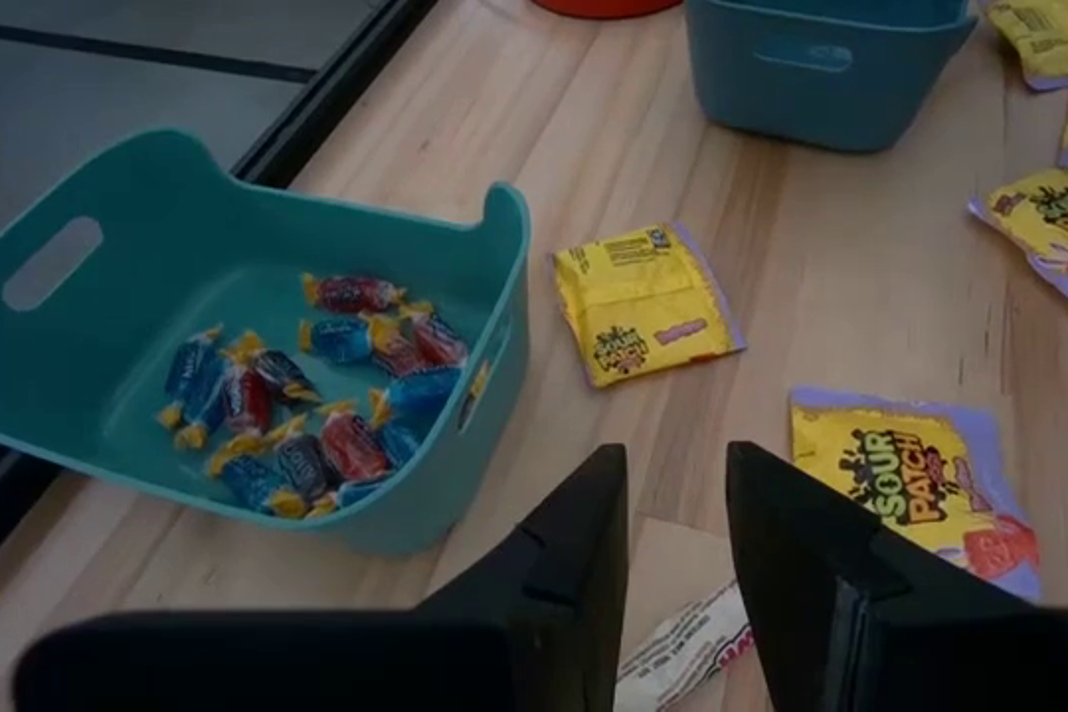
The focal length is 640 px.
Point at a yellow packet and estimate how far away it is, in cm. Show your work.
Location: (641, 297)
Edge pixels: (570, 323), (715, 282)
Apparent span = √((715 - 570)² + (323 - 282)²) = 151 px
Real span ≈ 7.2 cm
Distance = focal length · real span / apparent span = 640 · 7.2 / 151 = 30.5 cm
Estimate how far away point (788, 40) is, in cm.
30.0
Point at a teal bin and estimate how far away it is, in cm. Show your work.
Location: (817, 70)
Edge pixels: (693, 76), (936, 76)
Apparent span = 936 - 693 = 243 px
Real span ≈ 12.0 cm
Distance = focal length · real span / apparent span = 640 · 12.0 / 243 = 31.6 cm
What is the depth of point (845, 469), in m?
0.239
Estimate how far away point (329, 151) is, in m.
0.386
